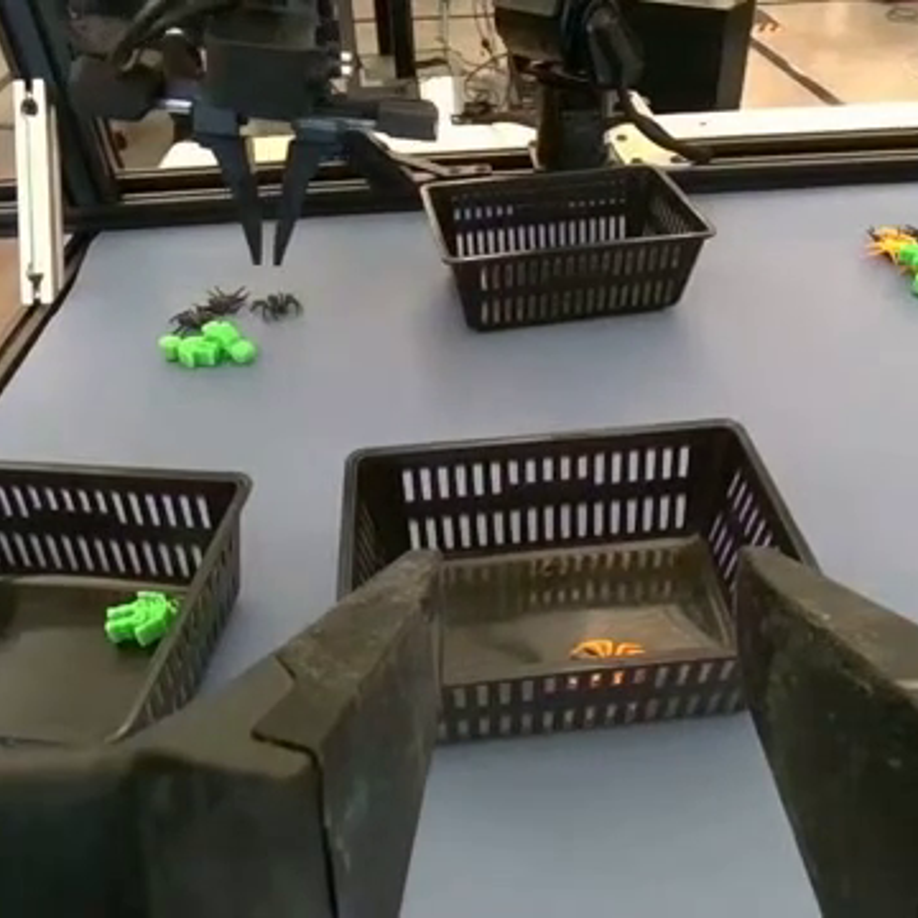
1. Which side would I find the dark slotted basket seen at 600,251 on relative to my fingers, left or right? Tell me briefly.
Right for the dark slotted basket seen at 600,251.
2. How much farther forward along the tool axis is the dark slotted basket seen at 600,251 than the fingertips (cm)? Tell me briefly.
Roughly 36.9 cm ahead of the tips.
